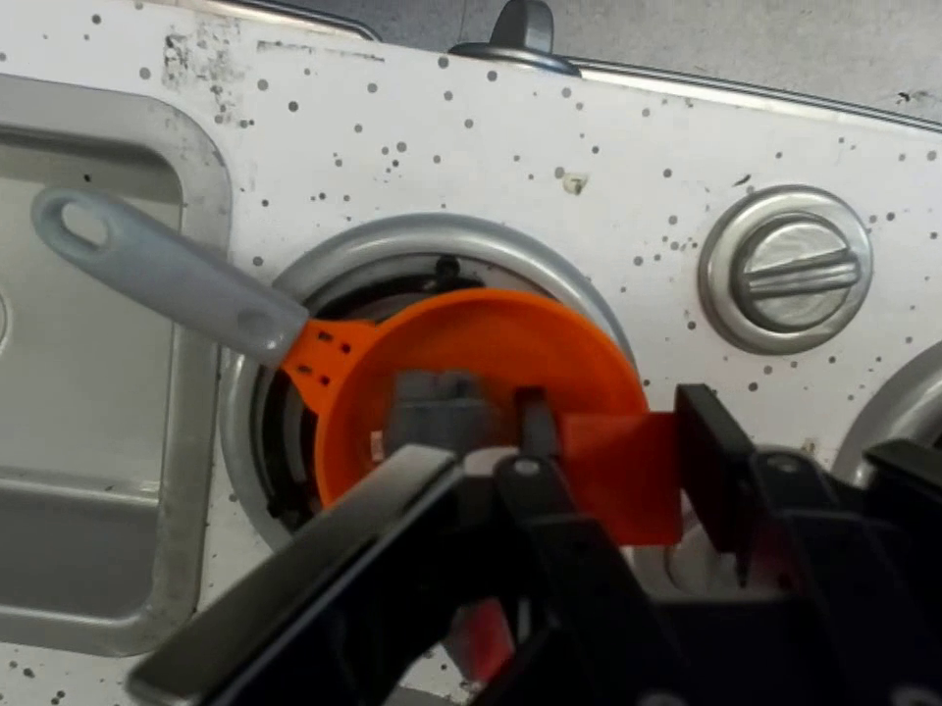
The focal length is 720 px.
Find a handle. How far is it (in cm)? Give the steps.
Location: (149, 263)
Edge pixels: (144, 305), (183, 237)
Apparent size = sqrt((183 - 144)**2 + (305 - 237)**2) = 78 px
True size ~ 1.9 cm
Distance from the camera = focal length * true size / apparent size = 720 * 1.9 / 78 = 17.5 cm
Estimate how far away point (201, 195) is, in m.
0.22
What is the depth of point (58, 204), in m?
0.17
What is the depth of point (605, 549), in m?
0.10
